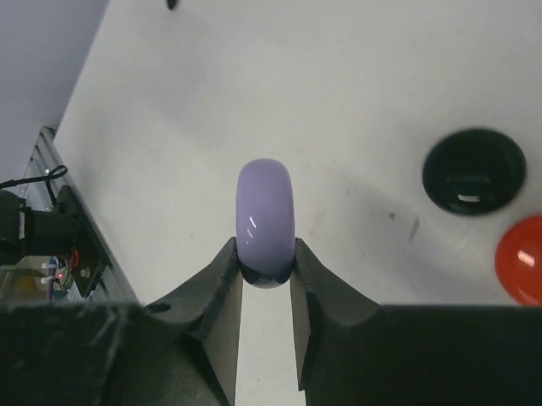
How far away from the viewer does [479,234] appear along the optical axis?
185 mm

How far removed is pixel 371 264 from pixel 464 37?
0.512 feet

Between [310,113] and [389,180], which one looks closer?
[389,180]

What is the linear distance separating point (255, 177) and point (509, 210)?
5.78 inches

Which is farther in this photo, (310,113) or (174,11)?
(174,11)

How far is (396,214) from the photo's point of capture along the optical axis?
21.6 cm

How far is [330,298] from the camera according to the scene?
0.082m

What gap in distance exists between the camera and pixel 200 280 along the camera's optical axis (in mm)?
95

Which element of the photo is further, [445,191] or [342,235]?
[342,235]

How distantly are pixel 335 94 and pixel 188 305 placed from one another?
225 millimetres

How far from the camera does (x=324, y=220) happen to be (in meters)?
0.247

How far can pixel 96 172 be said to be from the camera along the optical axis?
19.52 inches

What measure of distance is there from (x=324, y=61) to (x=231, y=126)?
0.353ft

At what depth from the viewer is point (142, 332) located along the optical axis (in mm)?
39

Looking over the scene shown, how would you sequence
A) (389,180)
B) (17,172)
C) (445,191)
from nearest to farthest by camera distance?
(445,191) < (389,180) < (17,172)

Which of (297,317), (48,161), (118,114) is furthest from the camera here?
(48,161)

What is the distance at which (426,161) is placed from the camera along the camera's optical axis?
0.200m

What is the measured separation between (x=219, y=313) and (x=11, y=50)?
0.721m

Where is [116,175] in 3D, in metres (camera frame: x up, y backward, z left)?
(0.038, -0.454, 0.211)

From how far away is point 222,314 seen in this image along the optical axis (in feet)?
0.256

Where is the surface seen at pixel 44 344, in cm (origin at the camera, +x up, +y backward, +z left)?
(-1.4, -3.1, 2.2)

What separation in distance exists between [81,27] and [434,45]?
644mm

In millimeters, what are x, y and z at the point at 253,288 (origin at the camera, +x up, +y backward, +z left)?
(-71, -277, 15)
